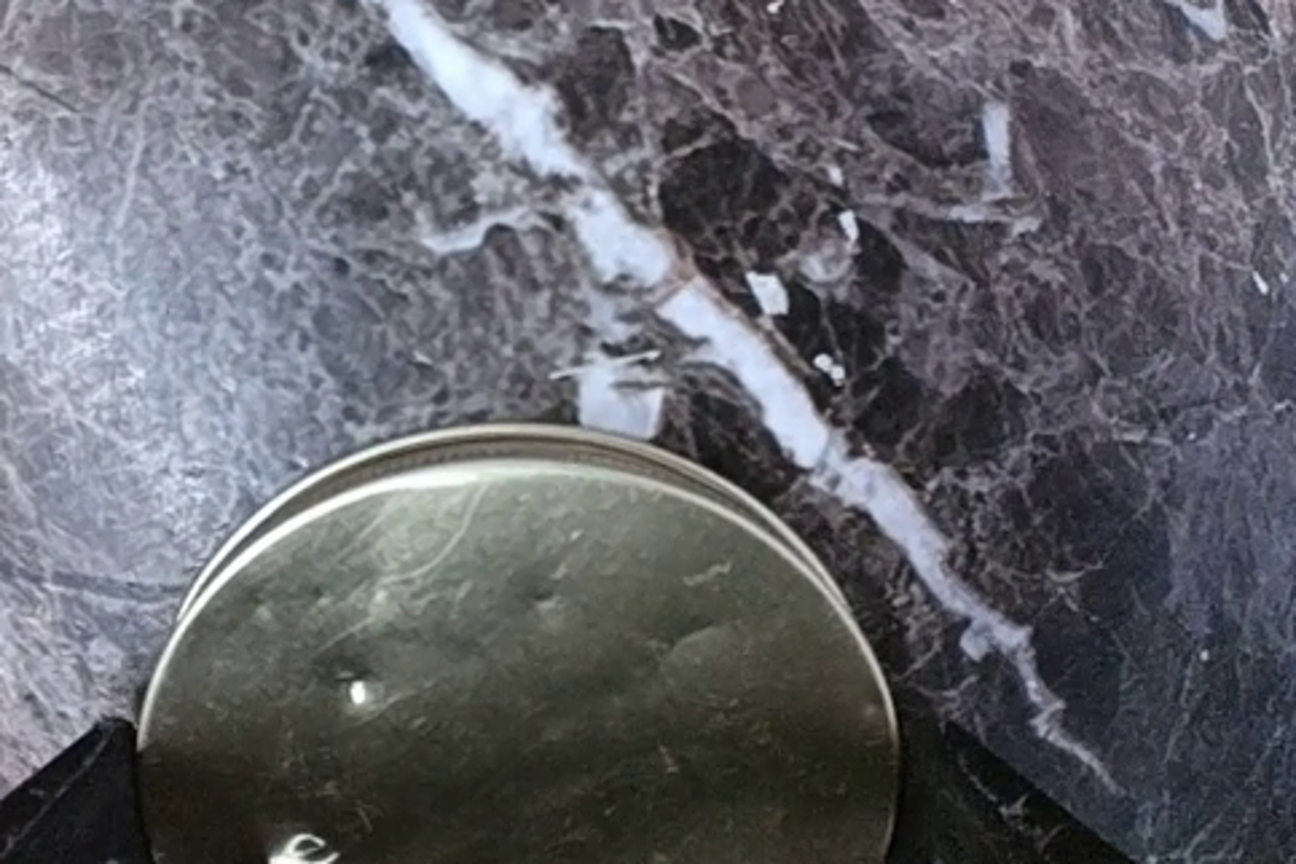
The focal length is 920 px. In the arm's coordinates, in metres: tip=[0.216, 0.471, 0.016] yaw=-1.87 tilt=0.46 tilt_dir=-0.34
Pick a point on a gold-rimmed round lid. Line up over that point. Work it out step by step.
Gold-rimmed round lid: pixel (505, 704)
Spot straight below the gripper: (522, 783)
Offset right in the image ≈ -0.002 m
Offset up in the image ≈ 0.014 m
Image right, in the arm's axes = (cos(yaw), sin(yaw)) = (cos(-1.87), sin(-1.87)) = (-0.295, -0.956)
Image up, in the arm's axes = (-sin(yaw), cos(yaw)) = (0.956, -0.295)
Move = offset right * image right + offset up * image up = -0.002 * (-0.295, -0.956) + 0.014 * (0.956, -0.295) = (0.014, -0.002) m
New position = tip + move = (0.216, 0.471) + (0.014, -0.002) = (0.230, 0.469) m
Distance to move = sqrt(0.014^2 + (-0.002)^2) = 0.014 m
Lined up already (within 0.02 m)? 0.014 < 0.02, so yes
